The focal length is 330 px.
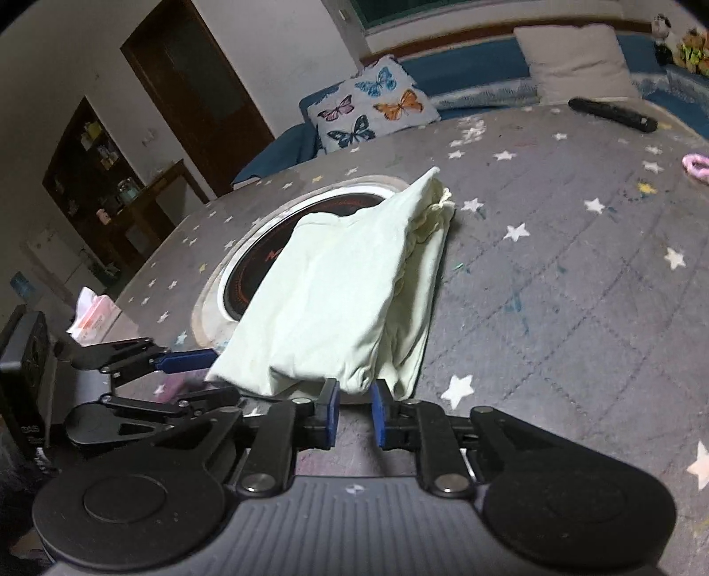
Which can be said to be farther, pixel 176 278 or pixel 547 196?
pixel 176 278

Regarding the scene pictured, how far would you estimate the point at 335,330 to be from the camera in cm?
18.3

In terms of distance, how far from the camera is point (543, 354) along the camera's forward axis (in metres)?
0.178

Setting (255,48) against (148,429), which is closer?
(148,429)

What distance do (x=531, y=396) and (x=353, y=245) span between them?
15.9 centimetres

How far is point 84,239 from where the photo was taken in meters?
3.884

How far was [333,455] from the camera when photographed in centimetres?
19.4

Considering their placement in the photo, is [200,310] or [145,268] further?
[145,268]

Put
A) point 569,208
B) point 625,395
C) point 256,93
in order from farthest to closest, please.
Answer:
point 256,93 > point 569,208 > point 625,395

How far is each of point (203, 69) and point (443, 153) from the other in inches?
109.07

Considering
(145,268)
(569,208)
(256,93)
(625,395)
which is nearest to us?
(625,395)

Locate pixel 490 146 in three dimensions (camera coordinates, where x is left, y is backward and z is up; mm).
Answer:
(-187, -389, 219)

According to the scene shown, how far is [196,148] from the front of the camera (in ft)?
8.026

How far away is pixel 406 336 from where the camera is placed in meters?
0.222

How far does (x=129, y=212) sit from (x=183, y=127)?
2.884 feet

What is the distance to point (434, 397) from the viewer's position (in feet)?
0.635

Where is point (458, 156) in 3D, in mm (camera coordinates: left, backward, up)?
(-142, -403, 205)

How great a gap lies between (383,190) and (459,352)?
280mm

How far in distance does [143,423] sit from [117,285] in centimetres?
470.3

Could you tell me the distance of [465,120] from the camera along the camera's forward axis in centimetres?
49.6

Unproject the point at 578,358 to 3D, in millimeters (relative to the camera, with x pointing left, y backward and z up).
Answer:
(-135, -165, -31)

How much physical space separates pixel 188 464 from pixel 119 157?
4044 millimetres

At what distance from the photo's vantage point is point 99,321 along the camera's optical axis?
545mm
